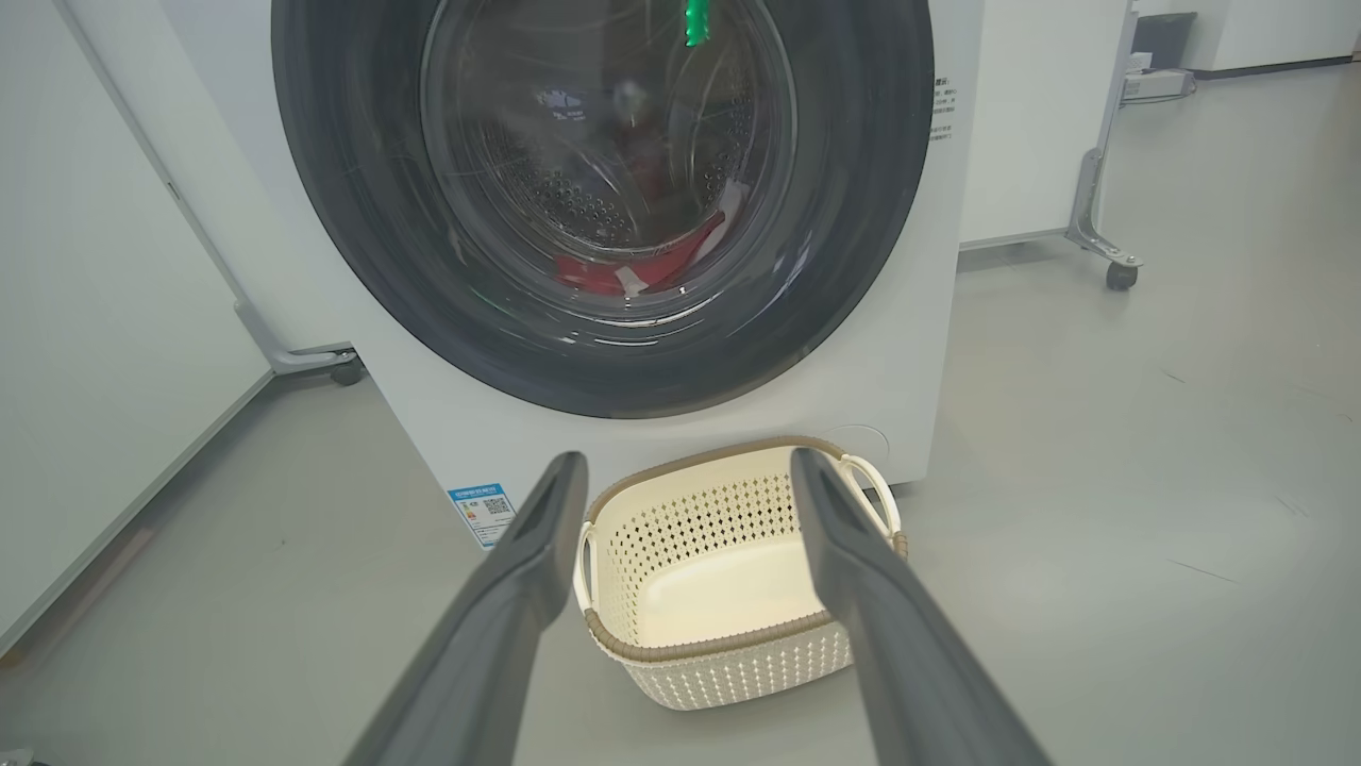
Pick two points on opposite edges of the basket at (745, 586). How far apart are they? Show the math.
True size ≈ 23.3 cm
Opposite edges: (707, 453), (776, 691)
Size in pixels = √((776 − 707)² + (691 − 453)²) = 248 px
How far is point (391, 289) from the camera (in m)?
0.44
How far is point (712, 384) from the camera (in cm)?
48.3
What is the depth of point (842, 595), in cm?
7.8
